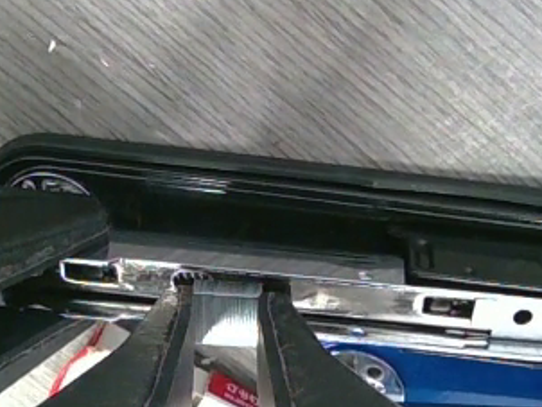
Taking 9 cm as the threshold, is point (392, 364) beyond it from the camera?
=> Yes
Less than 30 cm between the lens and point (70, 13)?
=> Yes
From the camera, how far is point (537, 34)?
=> That's 15.4 cm.
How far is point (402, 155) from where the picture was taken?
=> The camera is 16.8 cm from point (402, 155).
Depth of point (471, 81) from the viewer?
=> Close to 15.9 cm.
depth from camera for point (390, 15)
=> Roughly 15.6 cm.
